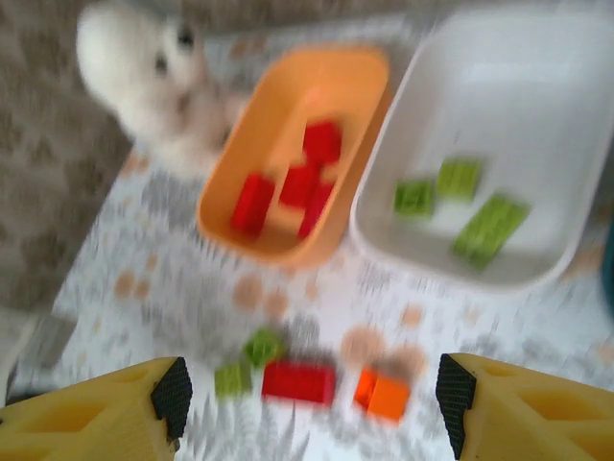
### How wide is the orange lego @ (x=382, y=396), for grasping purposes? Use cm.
2.9

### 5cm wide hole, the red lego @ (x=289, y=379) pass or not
Yep.

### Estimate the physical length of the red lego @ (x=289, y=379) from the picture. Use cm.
6.6

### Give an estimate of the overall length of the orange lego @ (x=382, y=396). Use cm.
4.2

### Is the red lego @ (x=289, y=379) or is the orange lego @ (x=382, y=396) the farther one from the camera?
red lego

